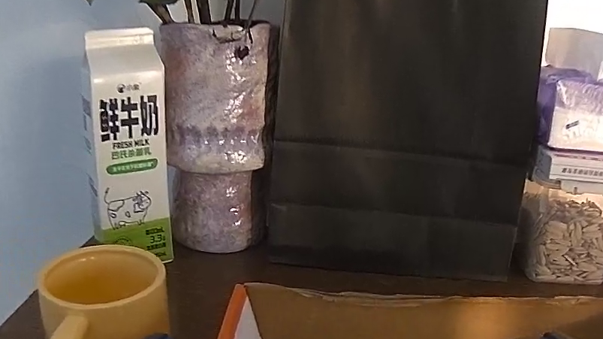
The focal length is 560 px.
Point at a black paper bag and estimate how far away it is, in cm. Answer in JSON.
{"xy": [404, 130], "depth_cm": 53.8}
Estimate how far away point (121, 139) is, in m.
0.484
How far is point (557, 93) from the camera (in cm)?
49.2
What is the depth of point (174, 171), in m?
0.585
